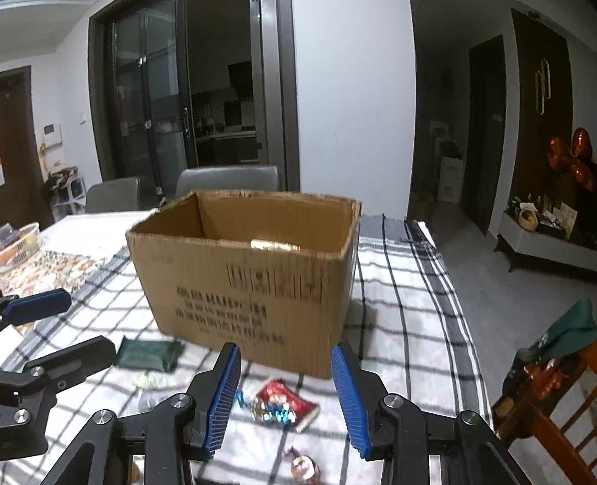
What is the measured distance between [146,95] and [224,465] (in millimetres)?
2032

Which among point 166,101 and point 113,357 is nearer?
point 113,357

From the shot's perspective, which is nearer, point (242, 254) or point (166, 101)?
point (242, 254)

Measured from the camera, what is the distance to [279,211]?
1.143 ft

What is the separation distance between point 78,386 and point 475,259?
2.405 m

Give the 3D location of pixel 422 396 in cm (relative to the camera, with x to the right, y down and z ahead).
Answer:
(13.4, 15.7, 23.1)

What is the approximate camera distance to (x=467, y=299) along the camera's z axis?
4.796 ft

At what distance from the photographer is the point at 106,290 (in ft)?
1.356

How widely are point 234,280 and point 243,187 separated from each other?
0.597 meters

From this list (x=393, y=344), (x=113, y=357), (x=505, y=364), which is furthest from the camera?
(x=505, y=364)

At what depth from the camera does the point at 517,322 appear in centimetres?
122.6

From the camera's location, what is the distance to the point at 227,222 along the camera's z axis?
1.246 feet

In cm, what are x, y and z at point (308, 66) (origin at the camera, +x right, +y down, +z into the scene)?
(5.9, -89.7, 116.5)

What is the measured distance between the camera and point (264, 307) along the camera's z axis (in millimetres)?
231

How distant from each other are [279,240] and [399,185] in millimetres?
1177

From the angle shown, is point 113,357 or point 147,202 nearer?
point 113,357

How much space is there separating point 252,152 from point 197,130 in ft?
3.291

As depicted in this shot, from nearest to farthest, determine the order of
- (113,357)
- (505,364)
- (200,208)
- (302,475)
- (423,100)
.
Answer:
(113,357) < (302,475) < (200,208) < (505,364) < (423,100)

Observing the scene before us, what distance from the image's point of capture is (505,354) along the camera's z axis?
1041mm

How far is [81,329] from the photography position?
31.6 cm

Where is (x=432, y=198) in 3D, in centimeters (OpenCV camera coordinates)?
(173.0, -61.3, 320.7)

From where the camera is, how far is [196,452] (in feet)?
0.185

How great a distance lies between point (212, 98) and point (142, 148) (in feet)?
7.430
